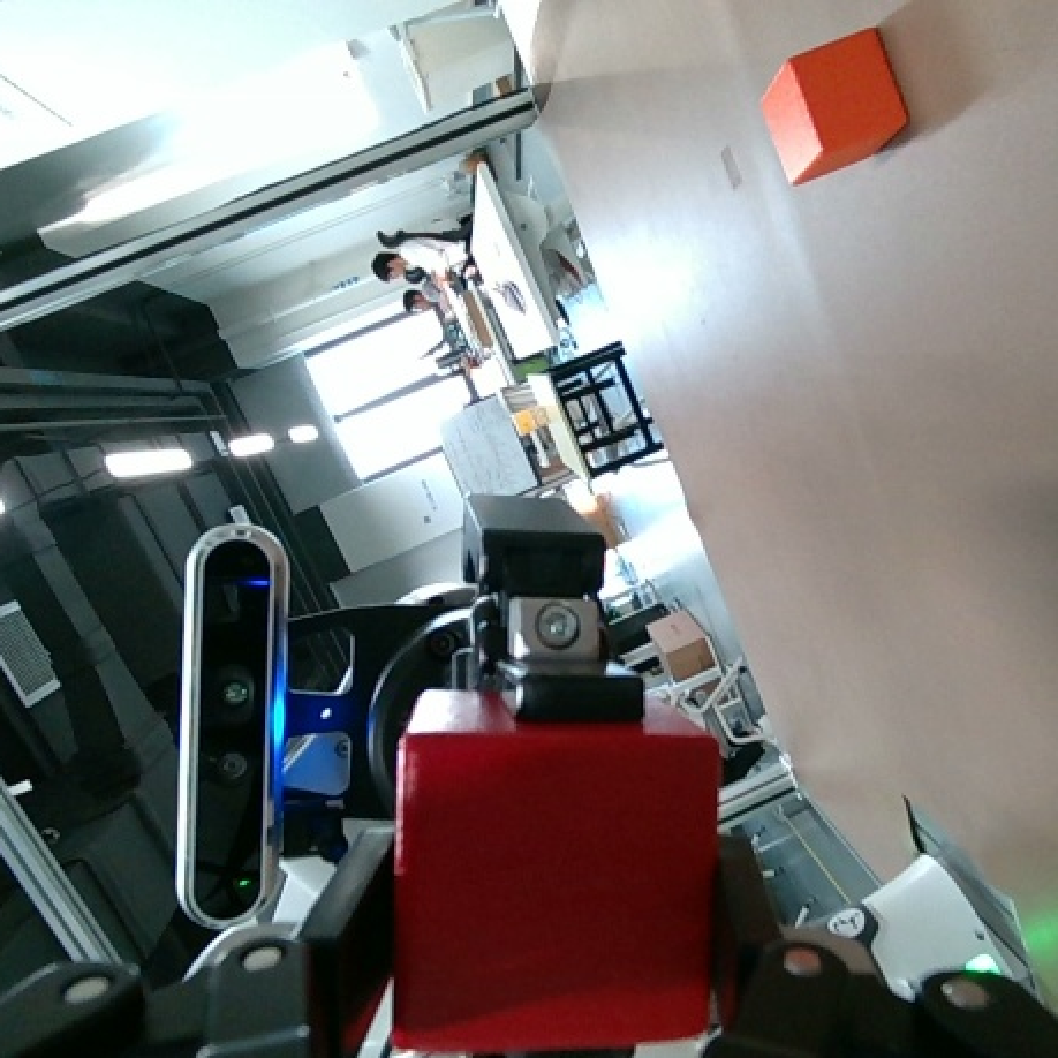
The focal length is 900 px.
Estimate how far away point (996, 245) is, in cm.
40.6
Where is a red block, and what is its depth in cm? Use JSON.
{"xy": [556, 842], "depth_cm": 13.7}
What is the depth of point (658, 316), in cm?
108.2
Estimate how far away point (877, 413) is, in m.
0.604
